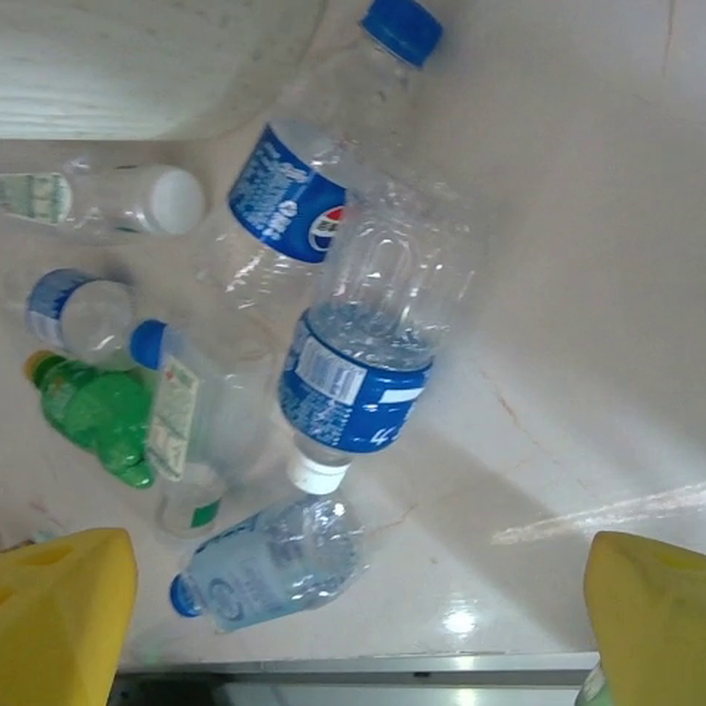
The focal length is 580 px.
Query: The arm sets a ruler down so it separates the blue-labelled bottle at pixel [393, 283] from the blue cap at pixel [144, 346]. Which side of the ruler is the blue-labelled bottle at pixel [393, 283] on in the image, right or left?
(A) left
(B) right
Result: B
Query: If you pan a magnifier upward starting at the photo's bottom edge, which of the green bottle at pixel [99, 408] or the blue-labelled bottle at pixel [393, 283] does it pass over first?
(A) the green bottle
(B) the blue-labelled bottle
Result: A
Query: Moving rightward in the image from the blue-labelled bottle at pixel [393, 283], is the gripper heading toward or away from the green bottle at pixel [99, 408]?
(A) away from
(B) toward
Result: A
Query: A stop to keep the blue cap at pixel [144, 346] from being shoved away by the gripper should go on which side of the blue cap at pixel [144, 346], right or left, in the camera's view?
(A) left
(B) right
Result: A
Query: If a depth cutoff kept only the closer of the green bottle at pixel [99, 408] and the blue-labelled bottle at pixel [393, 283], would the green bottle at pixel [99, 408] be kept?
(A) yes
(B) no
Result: B
